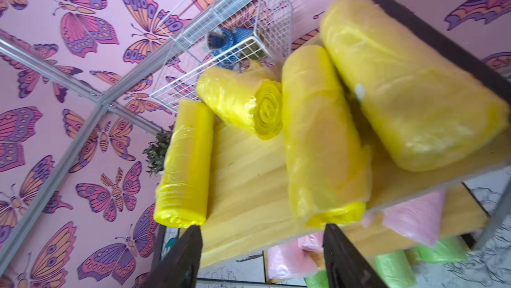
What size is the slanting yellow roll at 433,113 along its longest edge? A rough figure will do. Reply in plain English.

About 131 millimeters, I think.

